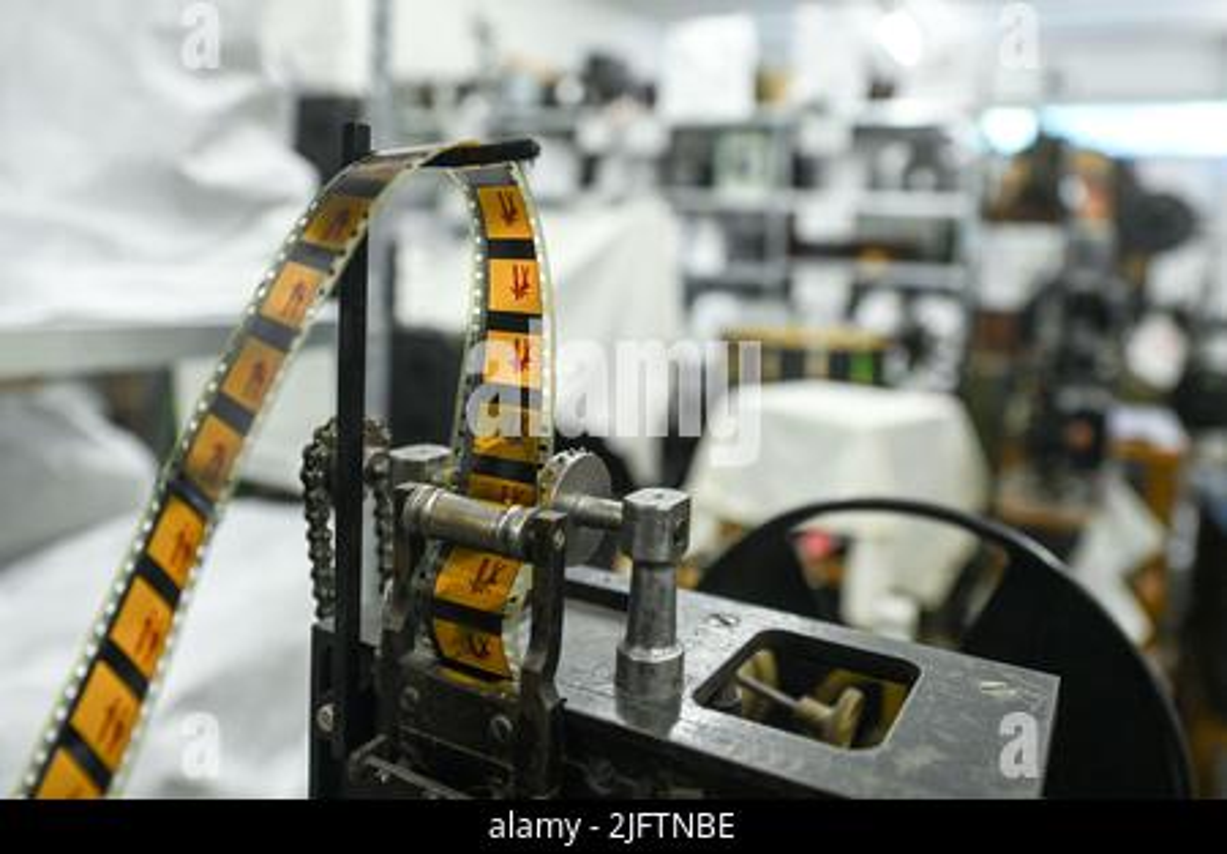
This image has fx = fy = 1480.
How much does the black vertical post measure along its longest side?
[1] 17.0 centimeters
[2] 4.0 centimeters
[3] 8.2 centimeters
[1] 17.0 centimeters
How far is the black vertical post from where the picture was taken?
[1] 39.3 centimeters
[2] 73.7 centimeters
[1] 39.3 centimeters
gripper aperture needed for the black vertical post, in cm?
0.7 centimeters.
